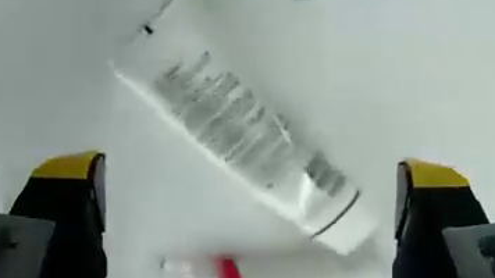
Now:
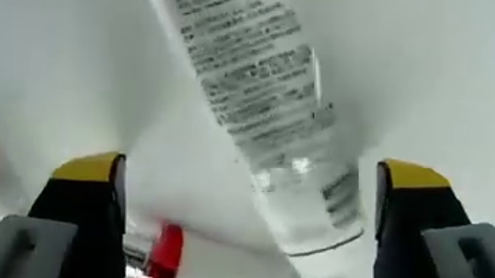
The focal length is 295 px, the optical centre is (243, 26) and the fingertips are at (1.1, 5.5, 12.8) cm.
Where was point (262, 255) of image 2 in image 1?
[303, 252]
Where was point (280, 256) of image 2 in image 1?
[314, 243]
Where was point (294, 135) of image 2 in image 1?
[266, 144]
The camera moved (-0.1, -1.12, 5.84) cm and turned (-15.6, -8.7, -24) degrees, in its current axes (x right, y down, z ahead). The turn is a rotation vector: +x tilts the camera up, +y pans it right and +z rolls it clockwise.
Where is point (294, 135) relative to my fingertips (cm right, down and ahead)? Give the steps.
Same point in image 1: (266, 144)
Lens distortion: small
Corrected for the turn = (266, 144) rotated by (15.6, 8.7, 24) degrees = (276, 69)
Shift in y = 69 - 135 = -66 px
Pixels from centre = 69 - 26 = 43 px
Depth = (focal length * move down - pixels from centre * move ahead) / shift = (295 * (-1.12) - 43 * 5.84) / (-66) = (-330.4 - 251.12) / (-66) = -581.52 / (-66) = 8.8 cm
Right of the camera ≈ 1.6 cm
Down from the camera ≈ 3.5 cm
Offset = (right, down, depth) - fingertips = (1.6, 3.5, 8.8) - (1.1, 5.5, 12.8) = (0.5, -2.0, -4.0) cm
Would closing now pinch that exact spot? no
